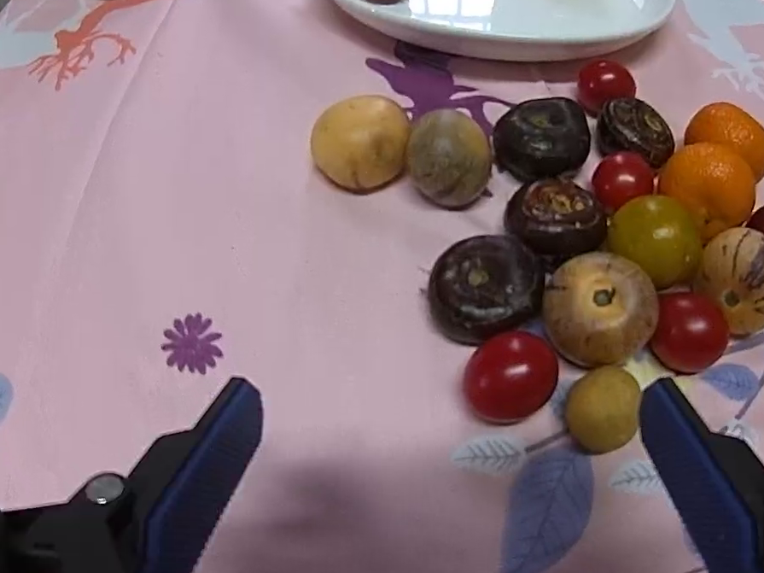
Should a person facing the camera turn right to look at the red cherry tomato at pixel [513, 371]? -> No.
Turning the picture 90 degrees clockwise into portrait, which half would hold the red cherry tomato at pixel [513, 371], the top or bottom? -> Bottom.
